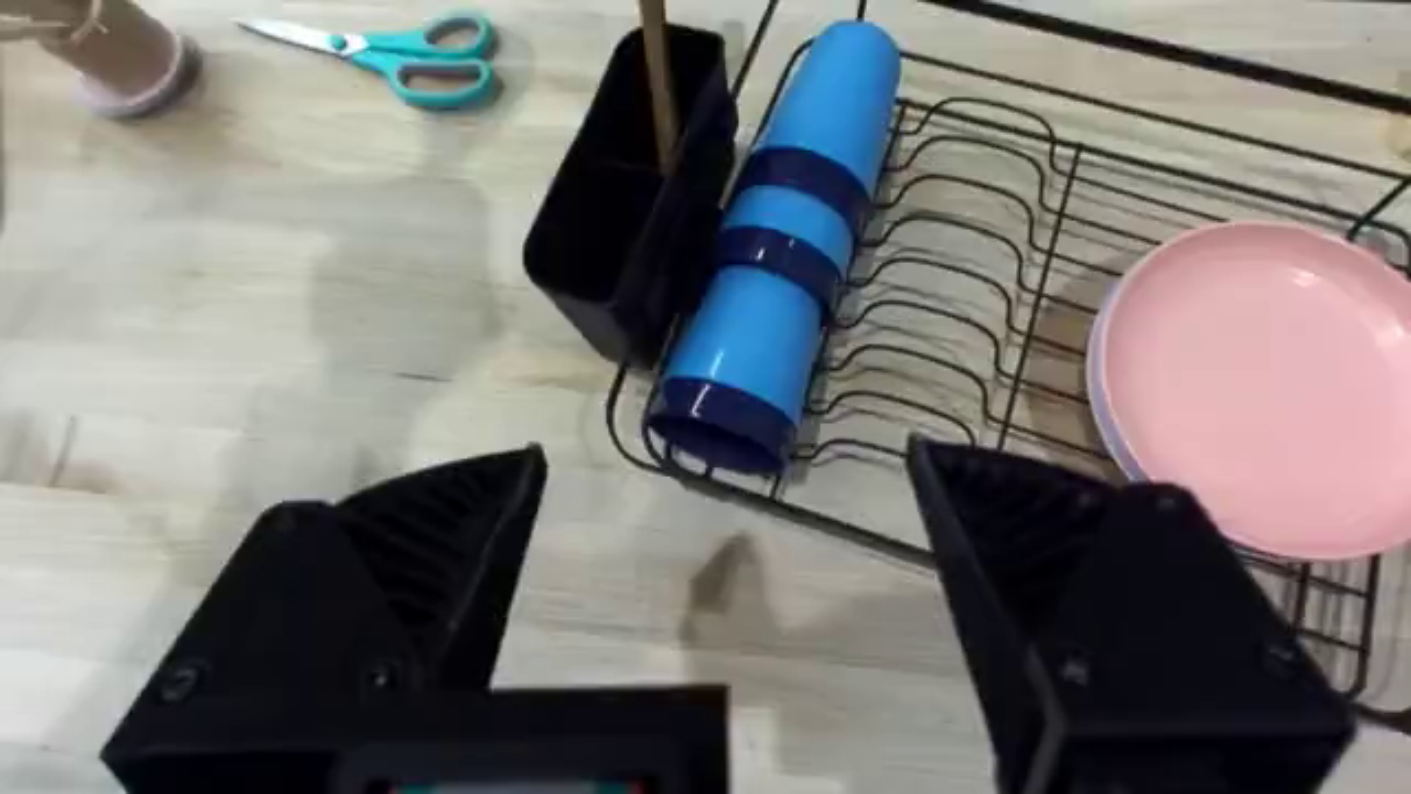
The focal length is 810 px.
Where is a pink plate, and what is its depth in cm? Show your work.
Pixel: (1257, 387)
Endpoints: (1248, 223), (1248, 548)
Size in the image = 548 − 223 = 325 px
Physical size ≈ 17.3 cm
Depth = focal length × physical size ÷ size in the image = 810 × 17.3 ÷ 325 = 43.1 cm
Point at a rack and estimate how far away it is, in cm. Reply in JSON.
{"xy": [995, 210], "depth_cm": 50.5}
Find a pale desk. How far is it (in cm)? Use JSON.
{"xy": [289, 287], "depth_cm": 52.4}
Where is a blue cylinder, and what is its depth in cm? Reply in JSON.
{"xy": [785, 243], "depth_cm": 40.7}
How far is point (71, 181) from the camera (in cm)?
56.1
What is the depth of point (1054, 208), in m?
0.50
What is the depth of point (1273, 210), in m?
0.49
